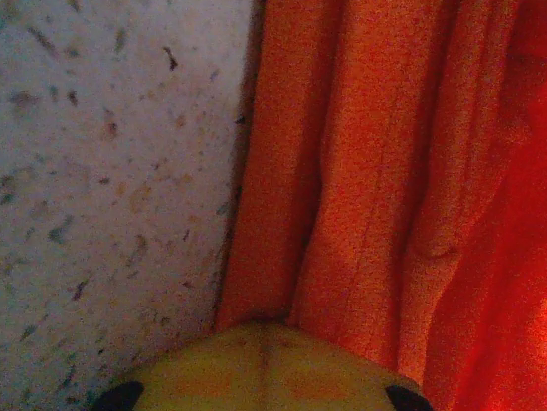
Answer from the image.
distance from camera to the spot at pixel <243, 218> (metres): 0.077
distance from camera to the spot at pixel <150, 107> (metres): 0.048
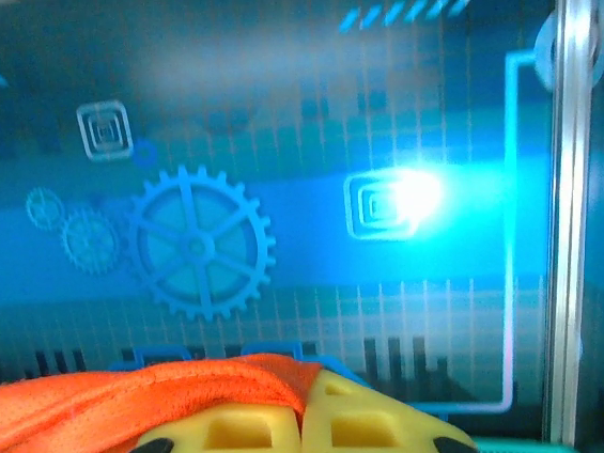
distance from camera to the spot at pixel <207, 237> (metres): 0.739
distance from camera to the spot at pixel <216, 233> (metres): 0.735
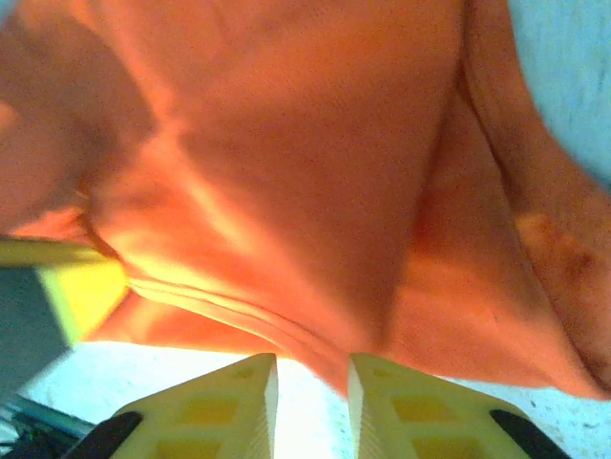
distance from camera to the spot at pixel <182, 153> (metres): 0.149
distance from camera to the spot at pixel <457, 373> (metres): 0.137
